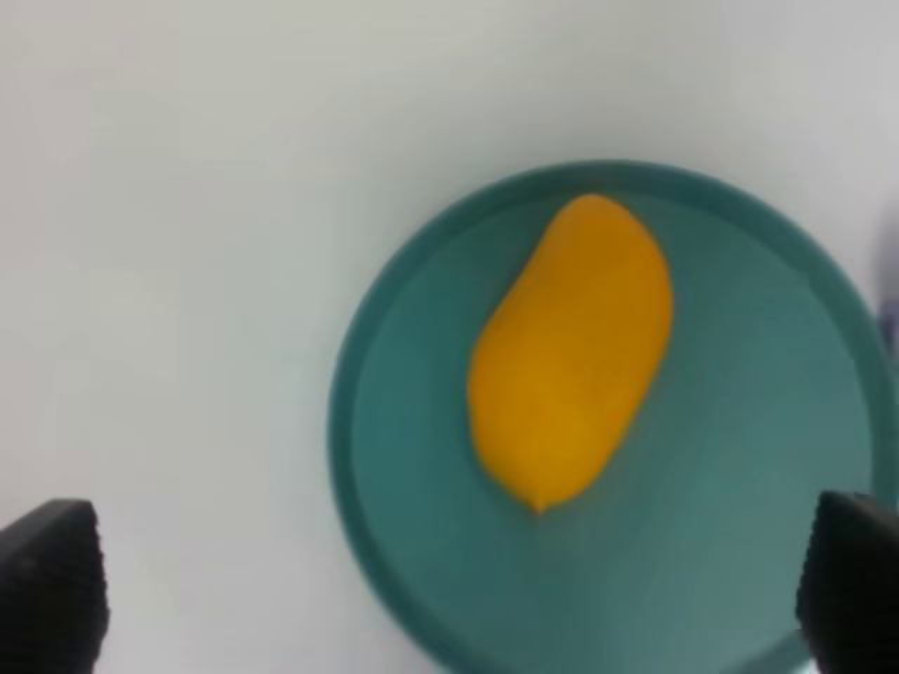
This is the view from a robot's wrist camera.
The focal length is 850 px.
[request] The teal plate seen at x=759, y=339 vs. the mango — which is nearer the gripper?
(1) the mango
(2) the teal plate
[reply] (1) the mango
